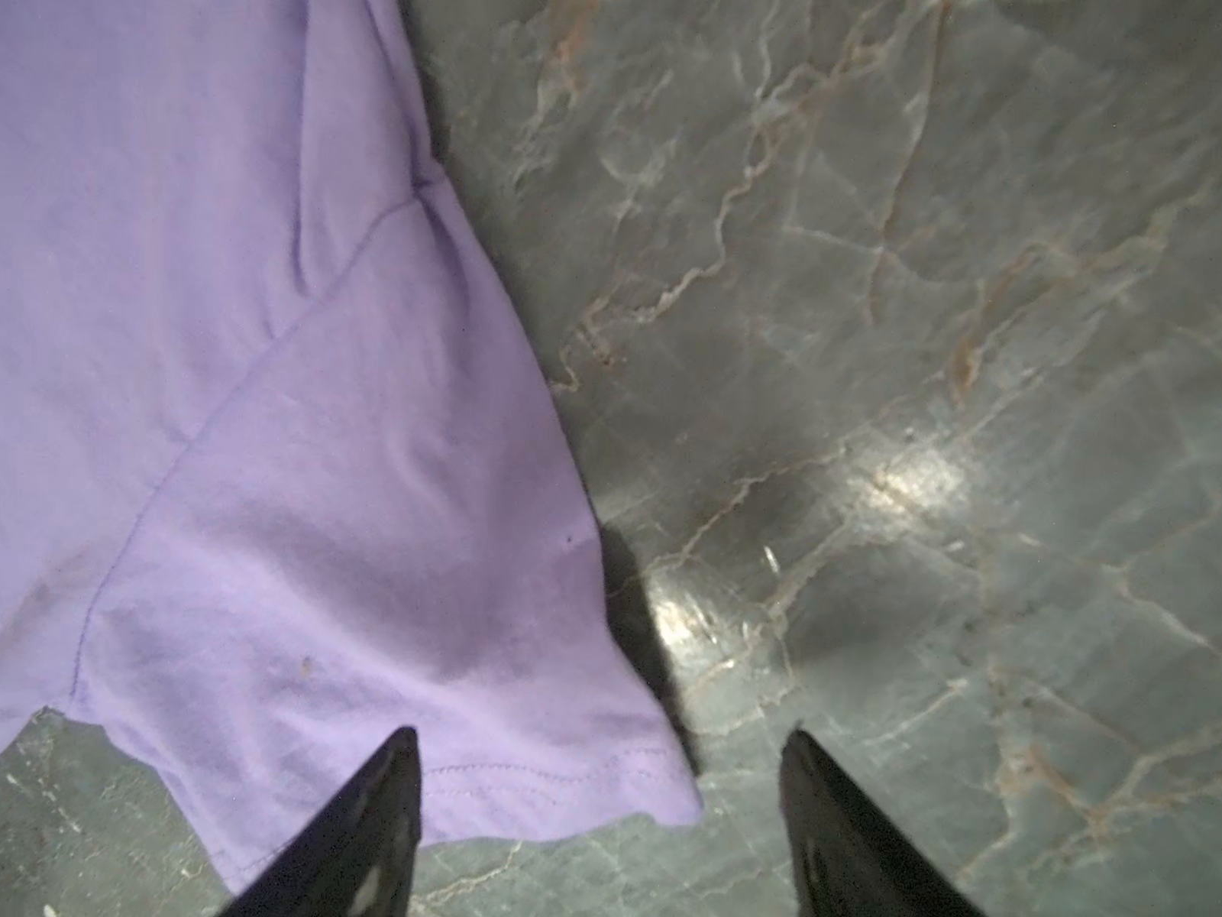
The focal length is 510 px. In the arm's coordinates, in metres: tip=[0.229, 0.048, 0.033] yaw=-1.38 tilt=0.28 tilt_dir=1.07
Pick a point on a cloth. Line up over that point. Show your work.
Cloth: at (250, 536)
Going straight down, the gripper lands at: (621, 663)
Gap right in the picture ≈ -0.089 m
Gap up in the picture ≈ 0.023 m
Picture right, in the arm's axes = (cos(yaw), sin(yaw)) = (cos(-1.38), sin(-1.38)) = (0.190, -0.982)
Picture up, in the arm's axes = (-sin(yaw), cos(yaw)) = (0.982, 0.190)
Move = gap right × picture right + gap up × picture up = -0.089 × (0.190, -0.982) + 0.023 × (0.982, 0.190) = (0.006, 0.092) m
Target = tip + move = (0.229, 0.048) + (0.006, 0.092) = (0.235, 0.140) m
Distance to move = √(0.006² + 0.092²) = 0.092 m
Lined up before the move (within 0.02 m)? 0.092 ≥ 0.02, so no
